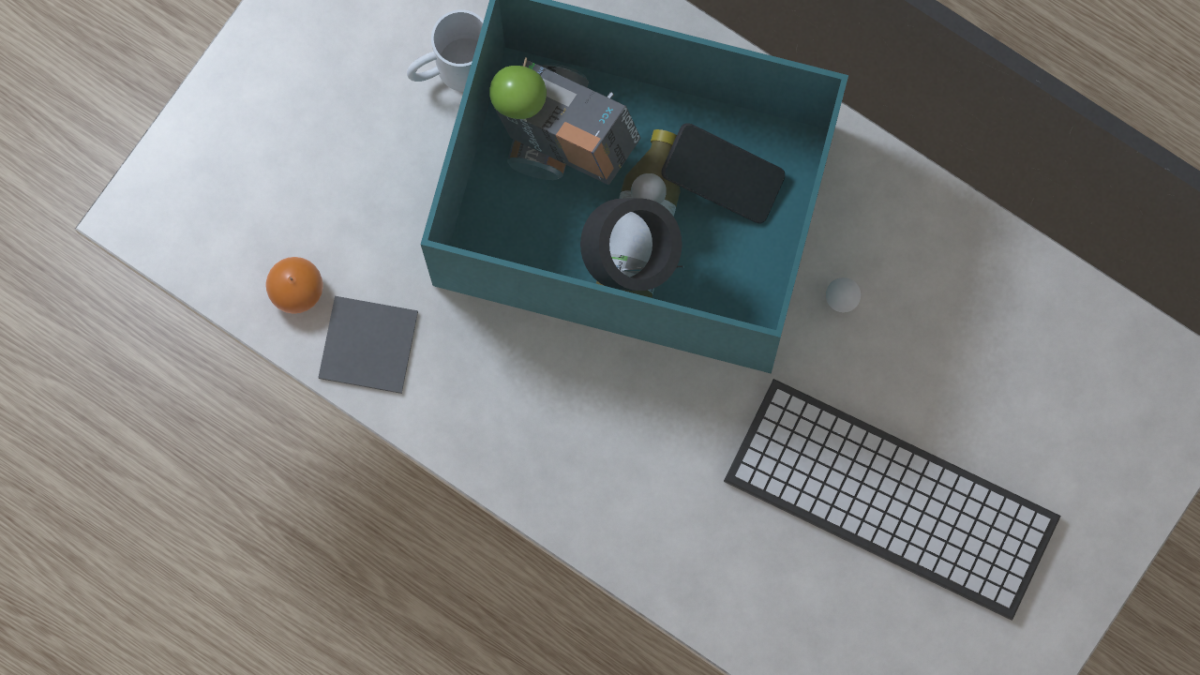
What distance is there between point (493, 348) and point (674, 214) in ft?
0.850

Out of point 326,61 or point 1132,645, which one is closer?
point 326,61

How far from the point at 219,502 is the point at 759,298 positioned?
1.046m

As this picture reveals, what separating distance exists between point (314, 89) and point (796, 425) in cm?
68.1

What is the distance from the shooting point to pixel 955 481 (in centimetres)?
355.7

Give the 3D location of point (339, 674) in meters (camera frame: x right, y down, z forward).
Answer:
(-0.353, 0.458, 4.289)

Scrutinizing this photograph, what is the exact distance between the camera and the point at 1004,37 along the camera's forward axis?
4.450 metres

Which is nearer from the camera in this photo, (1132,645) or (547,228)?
(547,228)

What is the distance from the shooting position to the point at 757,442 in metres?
3.565

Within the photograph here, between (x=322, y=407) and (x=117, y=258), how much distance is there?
77.1cm

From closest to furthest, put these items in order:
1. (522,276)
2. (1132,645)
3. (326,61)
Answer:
(522,276) < (326,61) < (1132,645)

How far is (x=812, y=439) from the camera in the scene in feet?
11.697

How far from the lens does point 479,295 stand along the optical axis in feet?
11.818

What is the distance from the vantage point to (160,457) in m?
4.348

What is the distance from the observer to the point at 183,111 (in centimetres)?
366.1

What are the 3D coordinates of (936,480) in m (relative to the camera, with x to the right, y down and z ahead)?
(0.378, 0.161, 3.558)

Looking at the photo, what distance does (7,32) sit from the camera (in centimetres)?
446.4

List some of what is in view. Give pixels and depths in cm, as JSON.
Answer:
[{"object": "ball", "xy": [649, 187], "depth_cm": 352.8}, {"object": "phone", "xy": [723, 172], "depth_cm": 359.1}]
